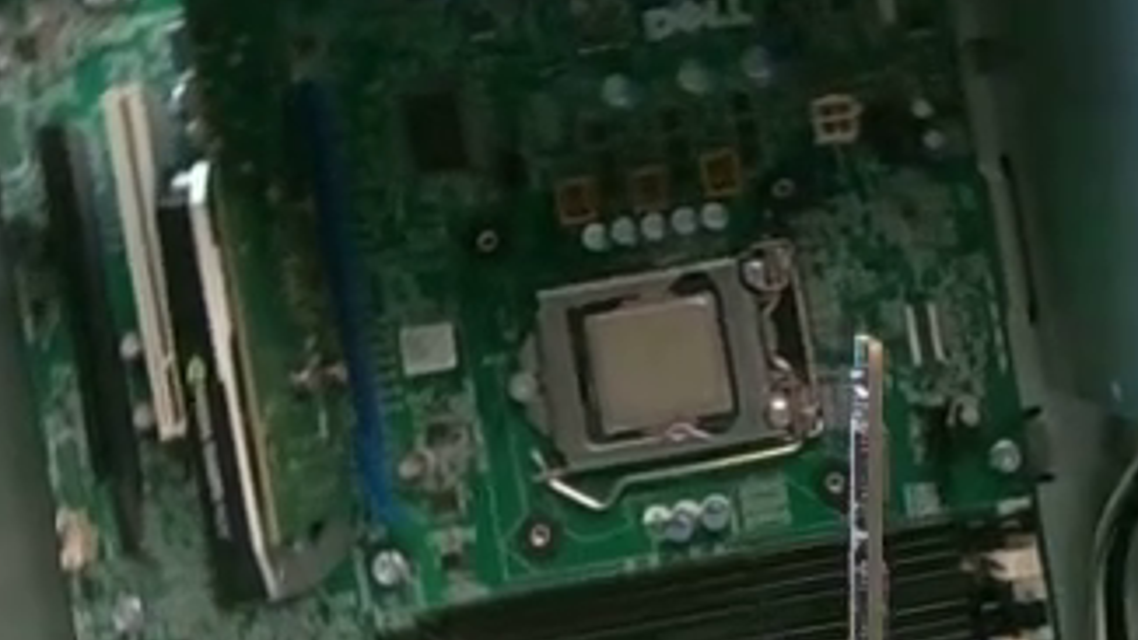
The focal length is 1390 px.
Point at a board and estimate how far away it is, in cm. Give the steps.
Location: (491, 141)
Edge pixels: (43, 434), (1004, 300)
Span in the image = √((1004 - 43)² + (434 - 300)²) = 970 px
Real span ≈ 24.3 cm
Distance from the camera = focal length × real span / span in the image = 1390 × 24.3 / 970 = 34.8 cm
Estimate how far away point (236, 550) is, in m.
0.28
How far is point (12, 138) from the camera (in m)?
0.35
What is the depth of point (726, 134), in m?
0.35
